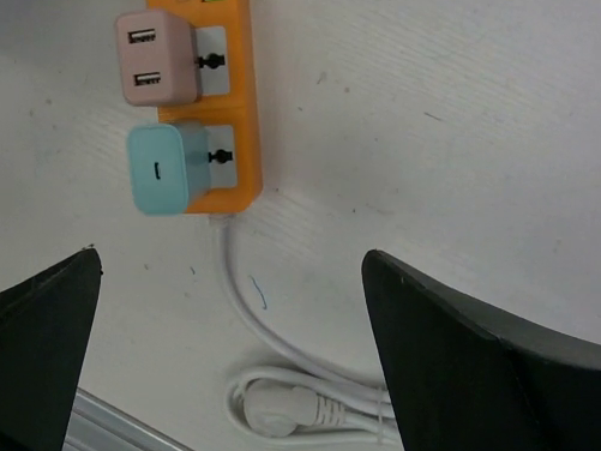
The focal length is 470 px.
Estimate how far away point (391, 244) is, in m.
0.274
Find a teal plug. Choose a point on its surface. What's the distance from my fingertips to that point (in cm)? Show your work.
Where the fingertips would meet: at (230, 262), depth ≈ 14.9 cm
Teal plug: at (168, 152), depth ≈ 21.2 cm
Ahead = object depth - fingertip depth = 21.2 - 14.9 = 6.3 cm
Right of the fingertips ≈ -2.9 cm
Down from the fingertips ≈ -4.1 cm
Total distance = √(ahead² + right² + down²) = √(6.3² + (-2.9)² + (-4.1)²) = 8.1 cm
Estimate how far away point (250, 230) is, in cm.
29.0
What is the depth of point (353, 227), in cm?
27.7
